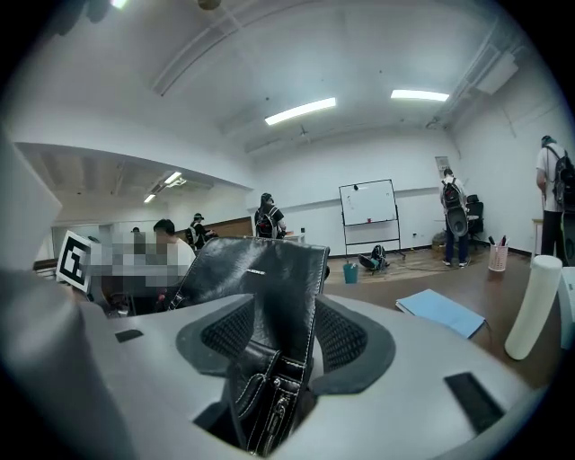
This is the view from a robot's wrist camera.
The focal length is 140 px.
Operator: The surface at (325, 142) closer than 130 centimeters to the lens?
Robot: No
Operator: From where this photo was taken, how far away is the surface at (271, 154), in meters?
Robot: It's about 3.655 meters away.
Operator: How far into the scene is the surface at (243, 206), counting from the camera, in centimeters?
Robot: Around 420.4 centimeters.
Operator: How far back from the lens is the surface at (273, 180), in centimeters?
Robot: I'd say 369.5 centimeters.
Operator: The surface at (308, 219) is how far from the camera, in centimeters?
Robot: 349.5 centimeters, roughly.
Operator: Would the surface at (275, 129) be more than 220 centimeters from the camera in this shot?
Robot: Yes
